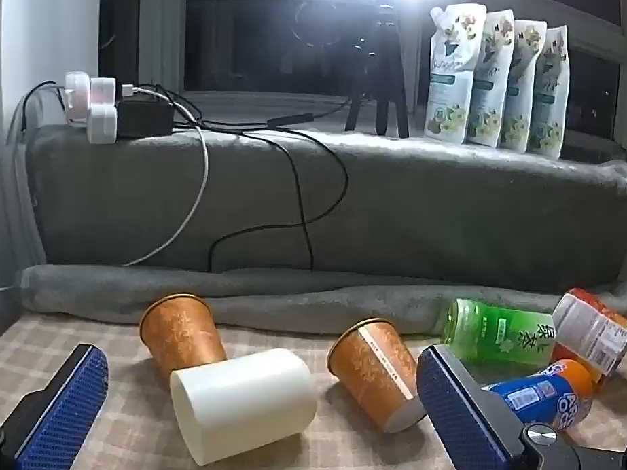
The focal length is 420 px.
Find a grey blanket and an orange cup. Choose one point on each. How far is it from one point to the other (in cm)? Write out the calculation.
Grey blanket: pixel (279, 301), depth ≈ 44.3 cm
Orange cup: pixel (370, 358), depth ≈ 32.2 cm
Offset in the image plane ≈ 7.5 cm
Depth offset = 44.3 − 32.2 = 12.1 cm
Straight-line distance = √(offset in the image plane² + depth offset²) = √(7.5² + 12.1²) = 14.2 cm
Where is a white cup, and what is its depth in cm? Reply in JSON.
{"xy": [238, 405], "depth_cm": 26.5}
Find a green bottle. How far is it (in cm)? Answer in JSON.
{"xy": [479, 331], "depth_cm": 35.9}
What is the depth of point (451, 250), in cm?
45.7
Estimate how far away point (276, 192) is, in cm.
44.6
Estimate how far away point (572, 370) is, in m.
0.272
